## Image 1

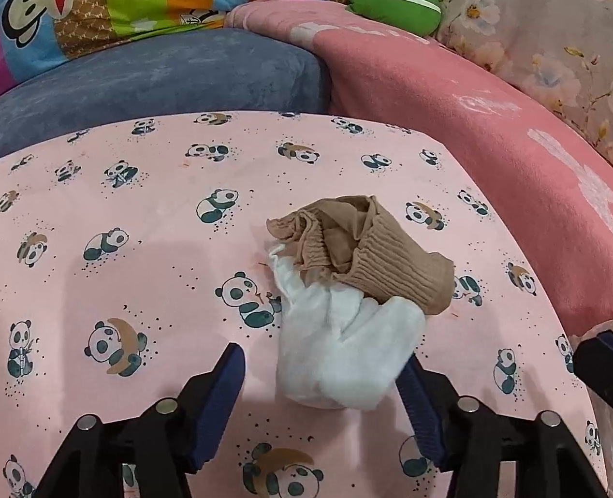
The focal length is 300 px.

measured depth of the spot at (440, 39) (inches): 33
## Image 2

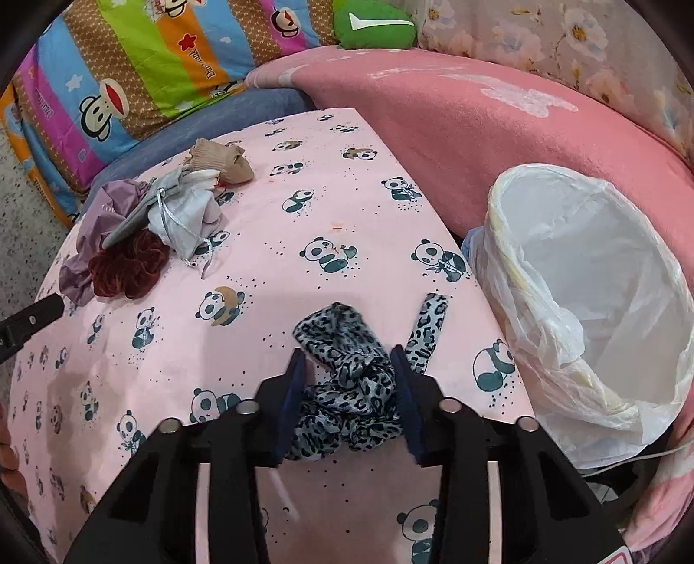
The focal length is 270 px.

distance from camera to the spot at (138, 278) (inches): 6
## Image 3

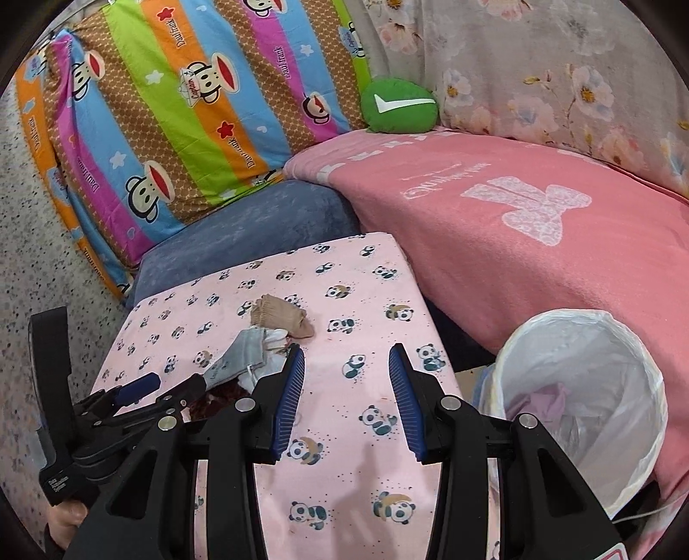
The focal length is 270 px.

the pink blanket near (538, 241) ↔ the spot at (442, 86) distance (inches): 38
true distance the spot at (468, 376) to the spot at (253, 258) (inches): 23
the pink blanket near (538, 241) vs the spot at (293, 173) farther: spot at (293, 173)
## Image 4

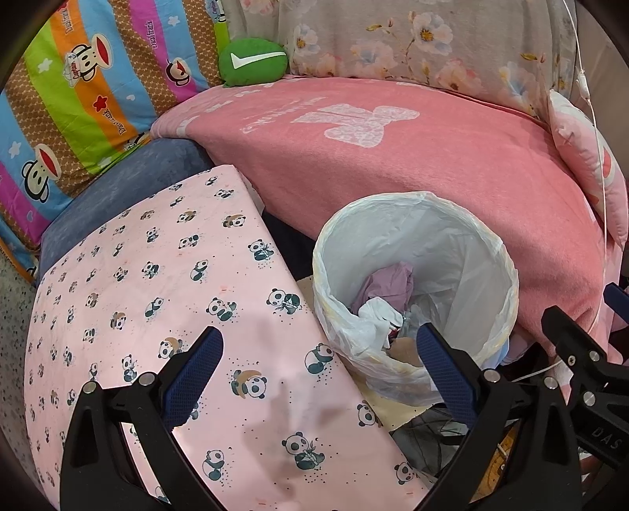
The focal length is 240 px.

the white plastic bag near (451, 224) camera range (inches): 12
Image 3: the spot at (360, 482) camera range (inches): 7
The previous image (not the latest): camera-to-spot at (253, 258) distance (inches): 27
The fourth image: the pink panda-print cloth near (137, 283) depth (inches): 11
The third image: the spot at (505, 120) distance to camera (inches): 28
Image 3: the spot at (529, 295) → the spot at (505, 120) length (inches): 33
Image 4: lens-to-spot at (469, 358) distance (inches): 3
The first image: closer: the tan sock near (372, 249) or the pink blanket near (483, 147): tan sock
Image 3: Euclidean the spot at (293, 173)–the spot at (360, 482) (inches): 40
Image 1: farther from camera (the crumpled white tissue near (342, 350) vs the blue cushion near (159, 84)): blue cushion
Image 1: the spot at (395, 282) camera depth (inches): 5
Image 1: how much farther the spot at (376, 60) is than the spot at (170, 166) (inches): 9
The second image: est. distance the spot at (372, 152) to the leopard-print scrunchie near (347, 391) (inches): 9
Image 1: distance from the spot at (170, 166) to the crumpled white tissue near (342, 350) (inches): 7
